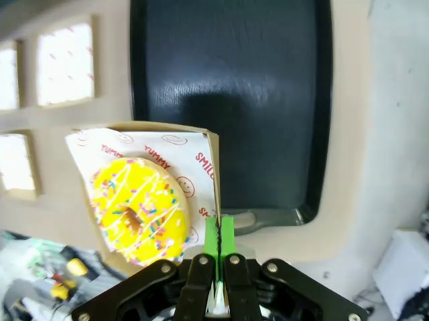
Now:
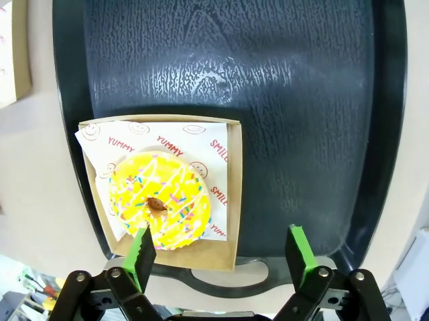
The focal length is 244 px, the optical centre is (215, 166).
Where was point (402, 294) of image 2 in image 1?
[382, 291]
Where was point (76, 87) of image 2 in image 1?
[137, 96]
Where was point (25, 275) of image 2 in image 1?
[36, 263]
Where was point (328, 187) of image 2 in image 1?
[289, 162]
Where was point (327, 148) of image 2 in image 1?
[286, 137]
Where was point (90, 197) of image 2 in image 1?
hidden
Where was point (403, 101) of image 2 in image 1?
[329, 109]
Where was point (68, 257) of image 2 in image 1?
hidden
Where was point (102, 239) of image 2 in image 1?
hidden
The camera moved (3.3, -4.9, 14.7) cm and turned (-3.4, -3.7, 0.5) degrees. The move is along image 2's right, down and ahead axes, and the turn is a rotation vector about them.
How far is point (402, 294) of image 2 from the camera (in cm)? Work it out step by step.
In image 1: (382, 291)
Lens distortion: too large to triangulate
Depth ≈ 119.3 cm
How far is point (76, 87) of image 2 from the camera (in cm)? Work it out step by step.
In image 1: (137, 96)
Lens distortion: too large to triangulate
Depth ≈ 18.8 cm
